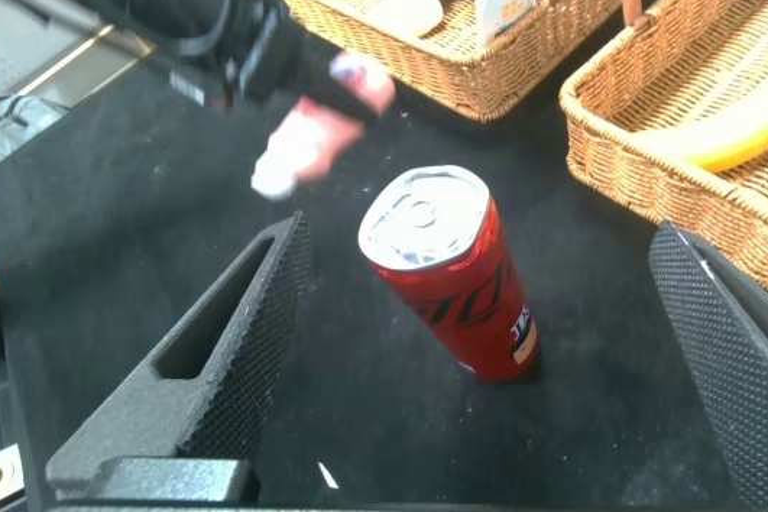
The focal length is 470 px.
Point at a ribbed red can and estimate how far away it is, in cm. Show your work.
Pixel: (456, 274)
Endpoints: (417, 313), (504, 233)
Size in the image = sqrt((504 - 417)^2 + (313 - 233)^2) = 118 px
True size ≈ 5.2 cm
Distance from the camera = focal length * true size / size in the image = 470 * 5.2 / 118 = 20.7 cm
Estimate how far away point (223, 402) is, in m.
0.079
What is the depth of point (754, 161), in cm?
31.7
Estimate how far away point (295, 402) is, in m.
0.332
